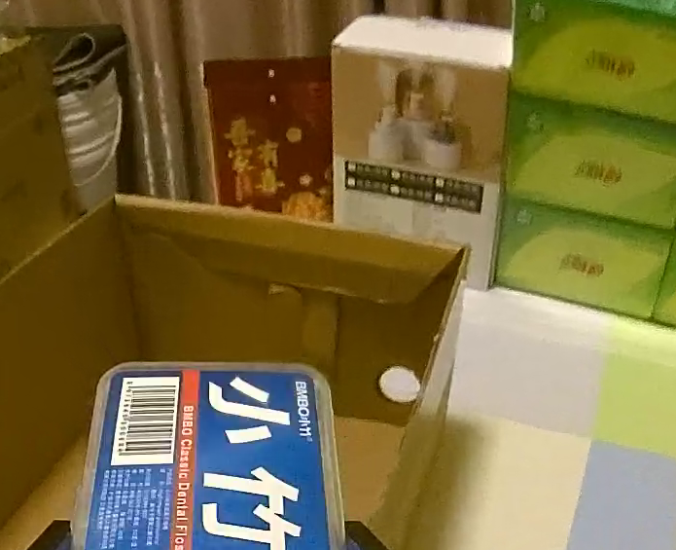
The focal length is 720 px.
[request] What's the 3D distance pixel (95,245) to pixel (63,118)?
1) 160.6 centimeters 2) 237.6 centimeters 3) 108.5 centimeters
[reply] 3)
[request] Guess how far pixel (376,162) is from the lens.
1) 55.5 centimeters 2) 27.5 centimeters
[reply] 1)
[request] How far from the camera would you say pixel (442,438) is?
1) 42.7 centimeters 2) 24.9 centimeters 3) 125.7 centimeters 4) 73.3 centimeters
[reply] 1)
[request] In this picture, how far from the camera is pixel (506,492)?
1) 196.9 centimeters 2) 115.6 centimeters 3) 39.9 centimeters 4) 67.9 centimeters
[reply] 3)
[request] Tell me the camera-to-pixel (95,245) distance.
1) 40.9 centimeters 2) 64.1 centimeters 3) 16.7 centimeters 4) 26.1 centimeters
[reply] 1)
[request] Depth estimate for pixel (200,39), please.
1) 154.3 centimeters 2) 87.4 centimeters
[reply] 1)
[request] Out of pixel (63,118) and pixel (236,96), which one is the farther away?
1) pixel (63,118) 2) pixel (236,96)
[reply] 1)
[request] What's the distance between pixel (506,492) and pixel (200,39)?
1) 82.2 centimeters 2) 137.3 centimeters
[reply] 2)
